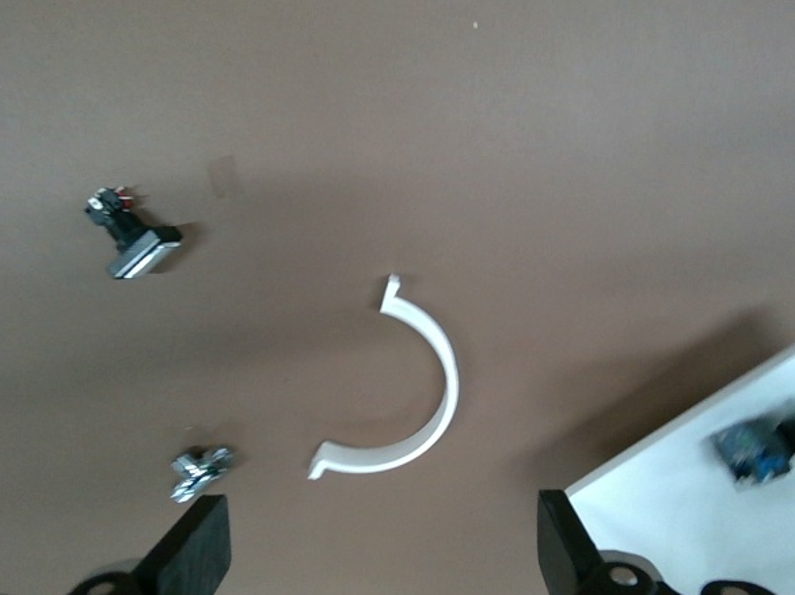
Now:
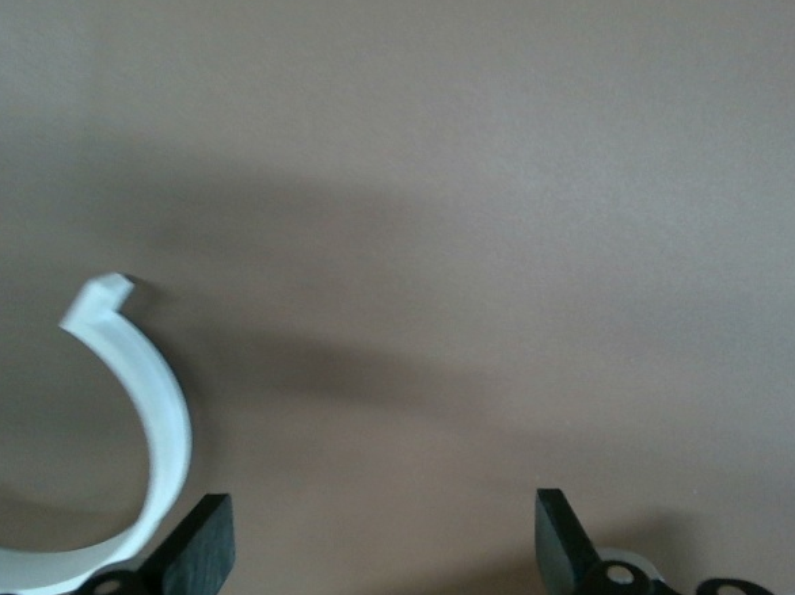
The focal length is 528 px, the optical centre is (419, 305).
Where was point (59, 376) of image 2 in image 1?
[373, 342]
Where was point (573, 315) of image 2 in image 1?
[654, 205]
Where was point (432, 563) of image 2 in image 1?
[613, 383]
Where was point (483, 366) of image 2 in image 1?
[609, 255]
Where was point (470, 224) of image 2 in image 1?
[576, 175]
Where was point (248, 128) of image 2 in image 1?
[437, 168]
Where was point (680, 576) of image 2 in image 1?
[774, 343]
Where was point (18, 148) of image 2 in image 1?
[320, 225]
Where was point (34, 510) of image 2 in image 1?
[380, 422]
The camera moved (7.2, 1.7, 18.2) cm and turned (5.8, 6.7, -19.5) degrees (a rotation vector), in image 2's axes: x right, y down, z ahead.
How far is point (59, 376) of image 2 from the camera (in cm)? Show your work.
In image 1: (373, 342)
Lens distortion: small
Without the rotation = (373, 342) rotated by (-5.8, -6.7, 19.5) degrees = (291, 368)
Parallax in x = 291 − 59 = 232 px
Pixels from centre = 291 − 419 = -128 px
Depth = (focal length × move right − pixels from centre × move ahead) ÷ parallax = (528 × 7.2 − (-128) × 18.2) ÷ 232 = (3801.6 − (-2329.6)) ÷ 232 = 6131.2 ÷ 232 = 26.4 cm
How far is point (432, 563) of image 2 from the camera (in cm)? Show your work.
In image 1: (613, 383)
Lens distortion: small
Without the rotation = (613, 383) rotated by (-5.8, -6.7, 19.5) degrees = (505, 484)
Parallax in y = 484 − 563 = -79 px
Pixels from centre = 484 − 305 = 179 px
Depth = (focal length × move down − pixels from centre × move ahead) ÷ parallax = (528 × 1.7 − 179 × 18.2) ÷ (-79) = (897.6 − 3257.8) ÷ (-79) = -2360.2 ÷ (-79) = 29.9 cm
